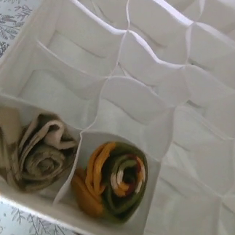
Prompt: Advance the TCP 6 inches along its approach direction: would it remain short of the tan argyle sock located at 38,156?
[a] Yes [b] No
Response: b

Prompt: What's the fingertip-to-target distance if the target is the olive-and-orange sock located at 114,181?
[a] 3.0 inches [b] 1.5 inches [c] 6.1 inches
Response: c

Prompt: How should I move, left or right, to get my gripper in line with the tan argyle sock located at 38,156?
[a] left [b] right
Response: a

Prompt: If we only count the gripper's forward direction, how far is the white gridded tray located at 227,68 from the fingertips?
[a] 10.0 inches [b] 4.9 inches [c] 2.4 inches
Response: a

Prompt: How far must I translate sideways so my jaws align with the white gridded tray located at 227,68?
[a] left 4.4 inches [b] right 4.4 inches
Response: b

